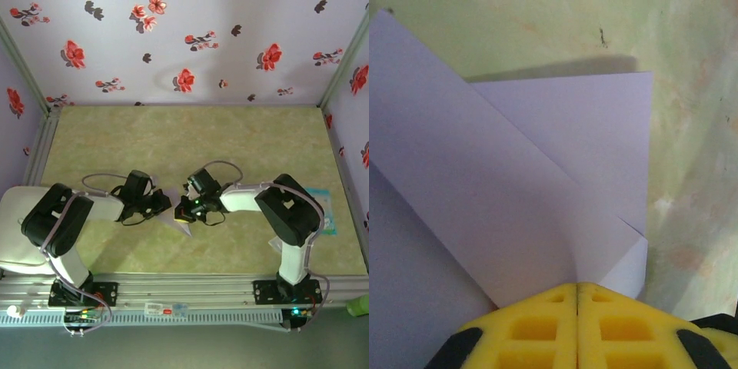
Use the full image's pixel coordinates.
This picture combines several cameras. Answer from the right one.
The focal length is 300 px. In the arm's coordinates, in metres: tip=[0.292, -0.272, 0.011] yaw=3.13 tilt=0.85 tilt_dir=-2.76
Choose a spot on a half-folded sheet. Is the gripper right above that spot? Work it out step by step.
Half-folded sheet: pixel (520, 191)
Spot straight below the gripper: (577, 278)
Error right in the picture ≈ -0.021 m
Error up in the picture ≈ 0.032 m
Picture right, in the arm's axes = (cos(yaw), sin(yaw)) = (cos(3.13), sin(3.13)) = (-1.000, 0.012)
Picture up, in the arm's axes = (-sin(yaw), cos(yaw)) = (-0.012, -1.000)
Move = error right × picture right + error up × picture up = -0.021 × (-1.000, 0.012) + 0.032 × (-0.012, -1.000) = (0.021, -0.032) m
Goal = tip + move = (0.292, -0.272) + (0.021, -0.032) = (0.313, -0.304) m
Length of the move = √(0.021² + (-0.032)²) = 0.038 m
Lined up (within 0.02 m)? 0.038 ≥ 0.02, so no
